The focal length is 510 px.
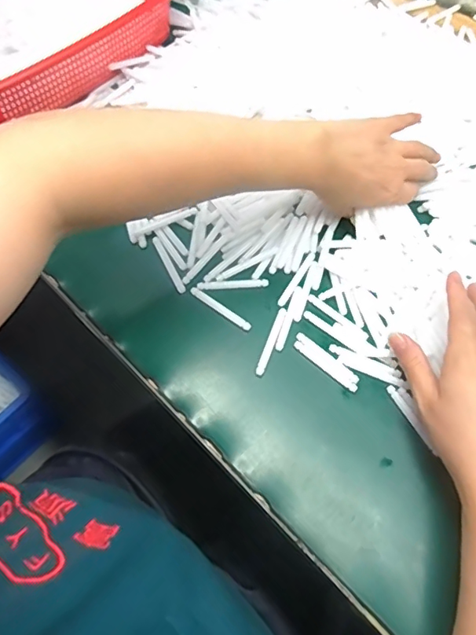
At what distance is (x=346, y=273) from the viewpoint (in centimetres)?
42.6

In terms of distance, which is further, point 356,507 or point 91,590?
point 356,507

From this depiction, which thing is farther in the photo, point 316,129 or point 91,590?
point 316,129

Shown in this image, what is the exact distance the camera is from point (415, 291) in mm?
415

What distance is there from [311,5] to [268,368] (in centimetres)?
45.3

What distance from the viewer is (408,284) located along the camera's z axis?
1.371ft

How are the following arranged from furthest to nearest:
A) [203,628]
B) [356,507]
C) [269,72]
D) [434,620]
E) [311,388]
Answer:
[269,72] → [311,388] → [356,507] → [434,620] → [203,628]

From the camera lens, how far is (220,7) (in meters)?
0.572

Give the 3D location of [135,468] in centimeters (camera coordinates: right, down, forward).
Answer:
(-10.4, 15.5, 56.2)

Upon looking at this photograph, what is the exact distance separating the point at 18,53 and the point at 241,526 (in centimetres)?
53.2

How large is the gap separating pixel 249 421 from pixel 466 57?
46.7cm

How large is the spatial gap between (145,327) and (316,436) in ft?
0.512

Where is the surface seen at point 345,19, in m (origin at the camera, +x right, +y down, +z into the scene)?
(0.128, -0.354, 0.558)

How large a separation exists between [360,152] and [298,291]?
0.124 m

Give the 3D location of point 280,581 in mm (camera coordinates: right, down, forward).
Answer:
(45, 254, 518)

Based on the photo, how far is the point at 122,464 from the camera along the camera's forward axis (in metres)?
0.555

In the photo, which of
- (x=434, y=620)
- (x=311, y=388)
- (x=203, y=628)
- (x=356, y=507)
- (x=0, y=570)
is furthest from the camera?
(x=311, y=388)

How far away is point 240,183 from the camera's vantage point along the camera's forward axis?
33.6 centimetres

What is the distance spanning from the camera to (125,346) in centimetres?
40.1

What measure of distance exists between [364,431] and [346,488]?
42 mm

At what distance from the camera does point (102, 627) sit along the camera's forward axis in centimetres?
23.9

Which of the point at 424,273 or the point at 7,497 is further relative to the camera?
the point at 424,273

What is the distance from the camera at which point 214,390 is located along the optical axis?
0.391 metres
